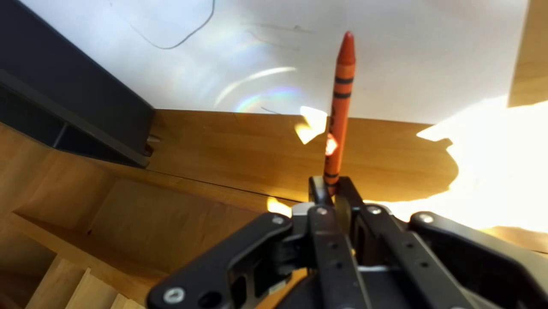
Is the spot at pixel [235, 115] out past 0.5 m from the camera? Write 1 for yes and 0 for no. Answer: 0
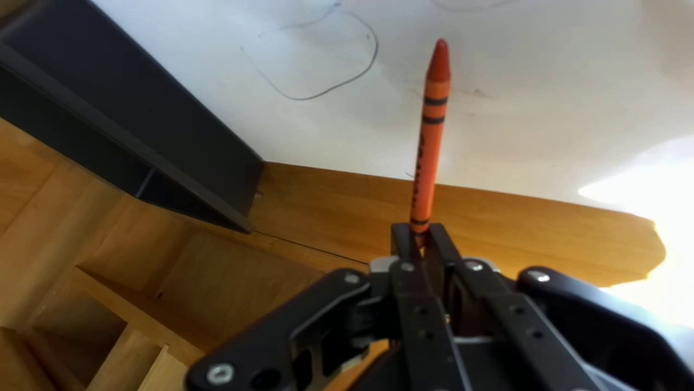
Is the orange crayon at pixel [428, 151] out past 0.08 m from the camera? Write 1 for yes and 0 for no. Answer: 1
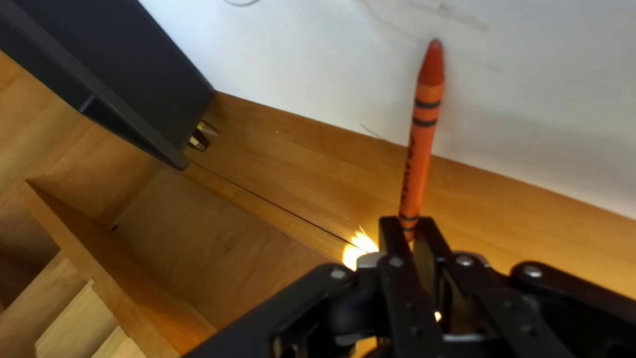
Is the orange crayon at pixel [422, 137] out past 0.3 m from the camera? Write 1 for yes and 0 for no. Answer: 0
